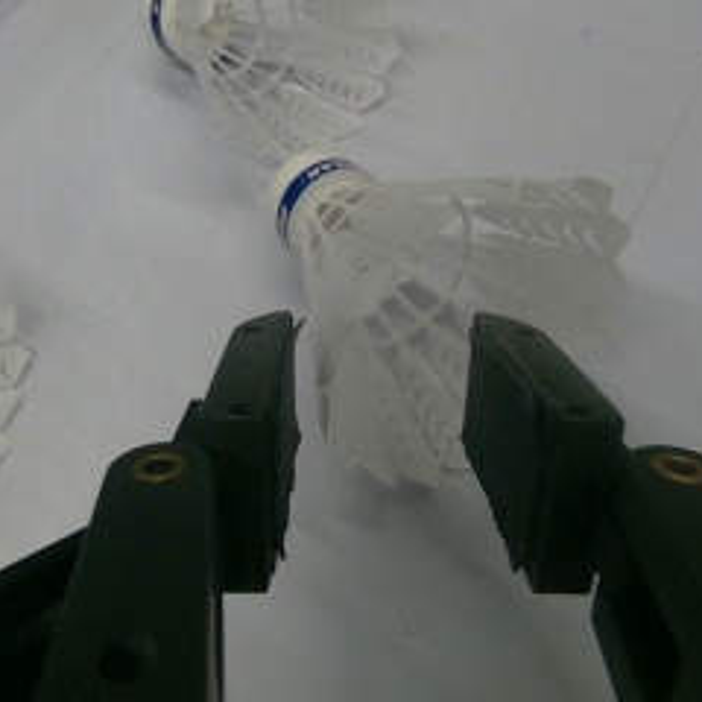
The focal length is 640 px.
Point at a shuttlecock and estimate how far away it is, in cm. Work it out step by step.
Position in the image: (422, 255)
Endpoints: (425, 488), (452, 182)
Size in pixels = sqrt((452 - 425)^2 + (488 - 182)^2) = 307 px
True size: about 6.3 cm
Distance from the camera = focal length * true size / size in pixels = 640 * 6.3 / 307 = 13.1 cm
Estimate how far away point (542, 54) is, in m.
0.182
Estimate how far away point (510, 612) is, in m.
0.119
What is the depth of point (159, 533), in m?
0.063
